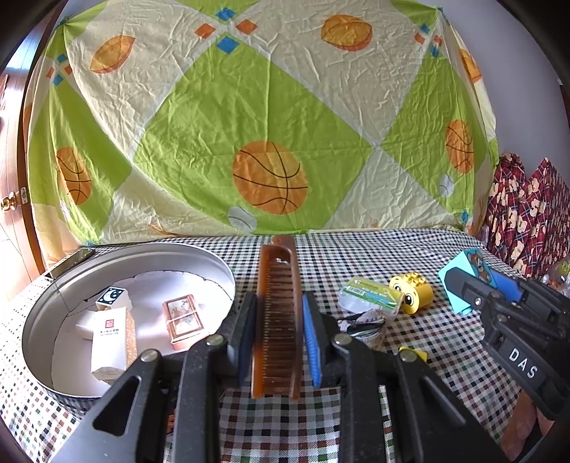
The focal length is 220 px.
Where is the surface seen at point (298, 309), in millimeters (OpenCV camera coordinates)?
(10, 35, 112)

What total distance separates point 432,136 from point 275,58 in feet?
1.40

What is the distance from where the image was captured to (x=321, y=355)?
0.236 feet

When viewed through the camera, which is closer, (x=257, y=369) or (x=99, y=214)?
(x=257, y=369)

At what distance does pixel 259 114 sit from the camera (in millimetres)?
372

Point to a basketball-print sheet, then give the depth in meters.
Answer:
[271, 135], 0.394 meters

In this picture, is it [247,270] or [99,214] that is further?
[99,214]

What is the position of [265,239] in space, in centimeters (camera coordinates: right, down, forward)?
(-2.9, -0.9, 47.9)

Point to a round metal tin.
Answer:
(42, 321)

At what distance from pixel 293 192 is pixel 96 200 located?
0.49 metres

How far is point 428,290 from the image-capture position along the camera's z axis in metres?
0.23

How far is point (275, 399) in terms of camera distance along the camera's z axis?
0.486 feet

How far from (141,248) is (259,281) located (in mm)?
261

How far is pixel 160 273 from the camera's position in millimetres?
305

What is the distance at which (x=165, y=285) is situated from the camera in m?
0.29

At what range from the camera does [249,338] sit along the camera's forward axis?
9.0 centimetres

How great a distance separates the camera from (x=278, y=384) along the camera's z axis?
0.09 meters

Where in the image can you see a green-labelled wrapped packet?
[370, 296]

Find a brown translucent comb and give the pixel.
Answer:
[275,321]

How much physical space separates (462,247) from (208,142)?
646mm

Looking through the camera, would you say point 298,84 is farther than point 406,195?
No

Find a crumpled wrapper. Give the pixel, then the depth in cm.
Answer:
(363, 323), 19.1 cm
